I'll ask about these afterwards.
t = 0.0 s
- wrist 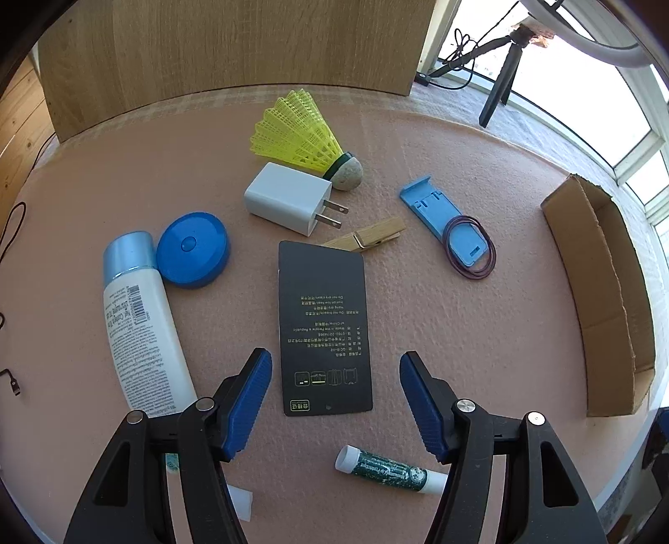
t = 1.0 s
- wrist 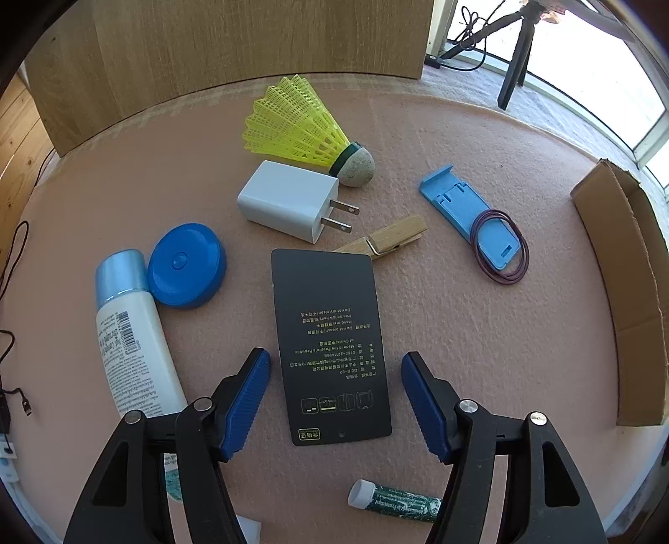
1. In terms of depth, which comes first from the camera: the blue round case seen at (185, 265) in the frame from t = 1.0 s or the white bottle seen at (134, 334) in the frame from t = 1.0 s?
The white bottle.
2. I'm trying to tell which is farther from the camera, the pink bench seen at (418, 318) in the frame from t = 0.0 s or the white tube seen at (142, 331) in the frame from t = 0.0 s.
The pink bench.
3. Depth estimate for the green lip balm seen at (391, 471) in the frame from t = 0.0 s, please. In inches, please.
Around 4 in.
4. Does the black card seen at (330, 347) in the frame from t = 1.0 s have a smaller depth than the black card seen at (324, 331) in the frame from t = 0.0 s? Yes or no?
Yes.
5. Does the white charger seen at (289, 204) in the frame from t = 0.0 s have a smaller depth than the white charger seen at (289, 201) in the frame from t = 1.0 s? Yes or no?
No.
